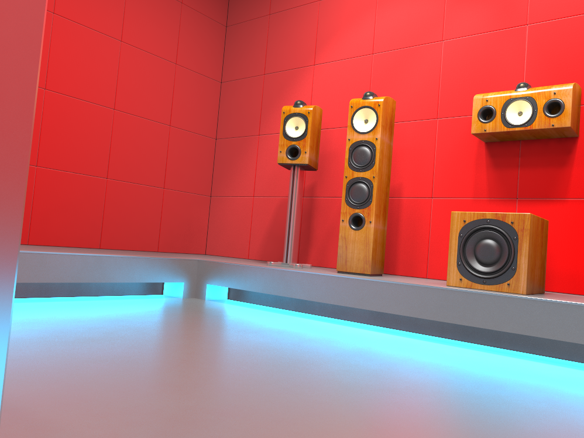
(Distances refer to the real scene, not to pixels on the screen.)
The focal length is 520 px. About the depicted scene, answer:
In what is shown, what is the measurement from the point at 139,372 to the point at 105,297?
1663 millimetres

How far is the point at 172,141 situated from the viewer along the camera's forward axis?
13.5 feet

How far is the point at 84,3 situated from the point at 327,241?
2326 mm

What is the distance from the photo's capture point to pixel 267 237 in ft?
13.2

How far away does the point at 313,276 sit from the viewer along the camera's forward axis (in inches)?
108

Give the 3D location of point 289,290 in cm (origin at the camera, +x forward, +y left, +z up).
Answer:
(284, 1, -39)

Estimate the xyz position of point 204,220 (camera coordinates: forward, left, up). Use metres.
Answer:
(4.41, 0.74, -0.02)

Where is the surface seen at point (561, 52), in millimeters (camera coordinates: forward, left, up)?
(2841, -1474, 912)

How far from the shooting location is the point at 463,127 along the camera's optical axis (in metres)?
3.14

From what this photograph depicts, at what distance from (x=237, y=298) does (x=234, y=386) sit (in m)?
2.01

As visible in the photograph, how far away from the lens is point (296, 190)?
3261 mm

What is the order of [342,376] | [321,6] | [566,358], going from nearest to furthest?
1. [342,376]
2. [566,358]
3. [321,6]

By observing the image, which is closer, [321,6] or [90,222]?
[90,222]

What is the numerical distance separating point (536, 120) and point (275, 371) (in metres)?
1.97

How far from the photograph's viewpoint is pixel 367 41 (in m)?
3.63

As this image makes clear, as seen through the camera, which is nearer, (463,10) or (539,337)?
(539,337)

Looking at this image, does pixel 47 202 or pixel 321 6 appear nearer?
pixel 47 202

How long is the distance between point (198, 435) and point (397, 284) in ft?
5.29

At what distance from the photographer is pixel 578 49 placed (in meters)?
2.79

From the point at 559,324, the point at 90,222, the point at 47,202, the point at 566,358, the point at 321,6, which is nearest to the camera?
the point at 559,324

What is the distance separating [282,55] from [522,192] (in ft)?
7.04

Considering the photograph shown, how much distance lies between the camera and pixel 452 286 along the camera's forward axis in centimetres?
247

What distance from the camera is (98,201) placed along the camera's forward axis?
363 centimetres
